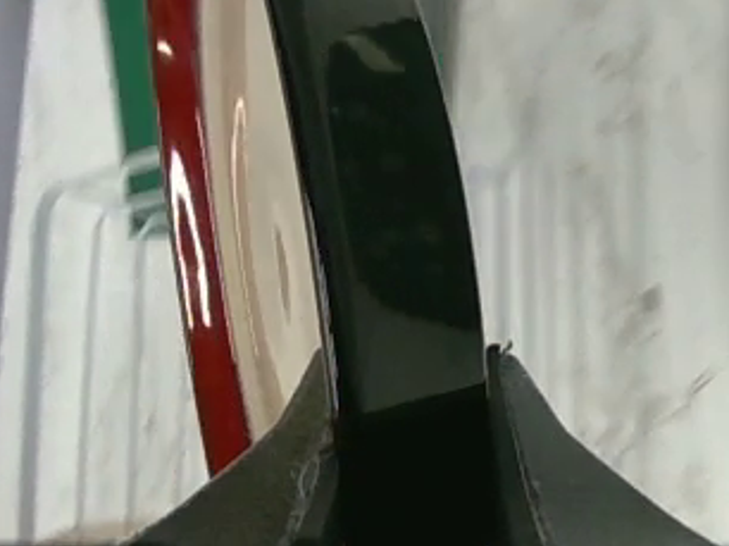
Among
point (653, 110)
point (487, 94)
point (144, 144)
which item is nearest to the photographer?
point (653, 110)

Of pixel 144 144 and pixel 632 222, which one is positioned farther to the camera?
pixel 144 144

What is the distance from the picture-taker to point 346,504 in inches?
3.47

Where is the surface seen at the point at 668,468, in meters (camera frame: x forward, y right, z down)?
(0.373, 0.124, 0.080)

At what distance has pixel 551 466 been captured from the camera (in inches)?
3.76

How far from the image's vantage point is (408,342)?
0.10 meters

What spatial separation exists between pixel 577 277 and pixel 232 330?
196mm

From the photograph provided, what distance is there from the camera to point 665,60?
0.39 meters

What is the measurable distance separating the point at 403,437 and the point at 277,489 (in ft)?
0.06

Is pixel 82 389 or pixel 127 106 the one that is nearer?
pixel 127 106

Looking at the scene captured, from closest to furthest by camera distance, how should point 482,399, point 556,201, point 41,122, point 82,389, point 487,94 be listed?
point 482,399, point 556,201, point 487,94, point 82,389, point 41,122

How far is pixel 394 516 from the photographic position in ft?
0.28

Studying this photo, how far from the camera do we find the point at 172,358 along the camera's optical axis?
26.29 inches

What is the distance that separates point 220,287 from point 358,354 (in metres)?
0.18

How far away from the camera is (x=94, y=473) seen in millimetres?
742

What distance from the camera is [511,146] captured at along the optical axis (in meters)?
0.45

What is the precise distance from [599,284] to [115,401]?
0.44m

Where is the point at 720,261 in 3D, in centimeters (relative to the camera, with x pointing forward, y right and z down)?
(36.3, 14.3, -0.5)

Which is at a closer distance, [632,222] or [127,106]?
[632,222]

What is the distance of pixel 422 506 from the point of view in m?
0.11

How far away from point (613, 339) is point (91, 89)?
0.55 meters

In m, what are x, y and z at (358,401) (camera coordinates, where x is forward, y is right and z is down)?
(0.102, 0.000, 0.014)
